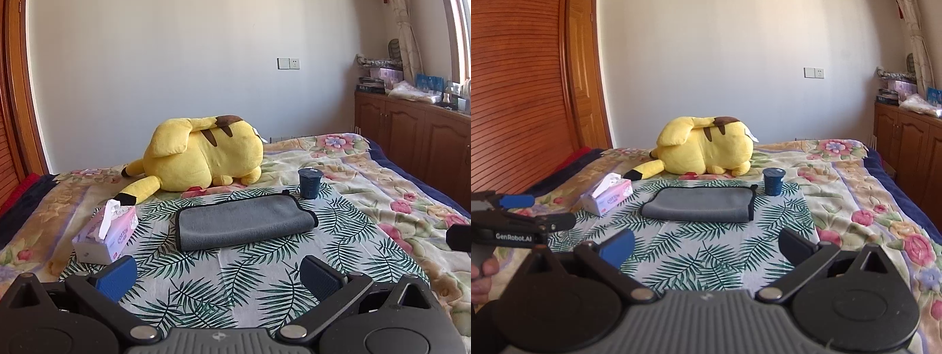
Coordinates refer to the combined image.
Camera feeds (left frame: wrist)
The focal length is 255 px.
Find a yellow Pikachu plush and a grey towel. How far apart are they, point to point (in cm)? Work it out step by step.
Yellow Pikachu plush: at (201, 158), depth: about 75.7 cm
Grey towel: at (245, 224), depth: about 53.4 cm
Difference across the image: about 20.5 cm
Depth difference = 75.7 - 53.4 = 22.3 cm
Distance = sqrt(difference across the image^2 + depth difference^2) = sqrt(20.5^2 + 22.3^2) = 30.3 cm
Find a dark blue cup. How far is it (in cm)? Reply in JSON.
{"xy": [310, 184], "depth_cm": 61.3}
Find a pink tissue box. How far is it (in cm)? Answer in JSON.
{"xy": [107, 236], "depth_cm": 44.4}
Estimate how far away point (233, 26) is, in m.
1.435
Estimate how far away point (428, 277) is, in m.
0.341
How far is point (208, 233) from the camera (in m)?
0.502
